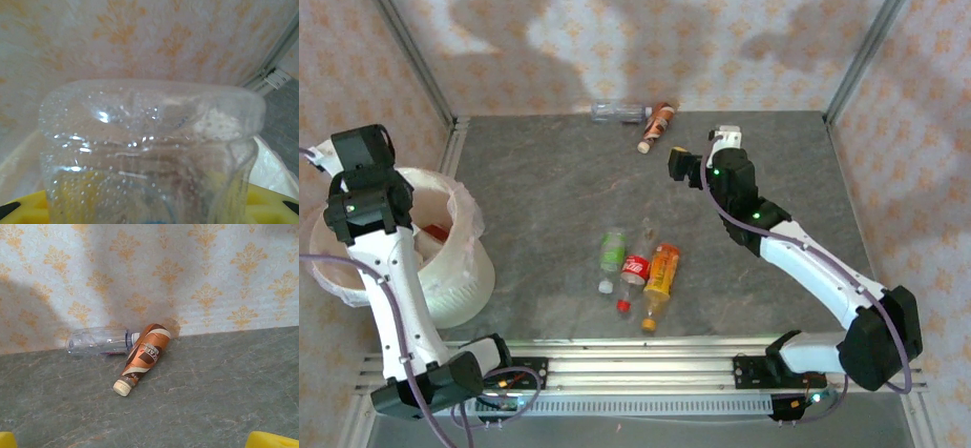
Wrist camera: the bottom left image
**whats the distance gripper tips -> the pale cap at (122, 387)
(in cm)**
about 34.4 centimeters

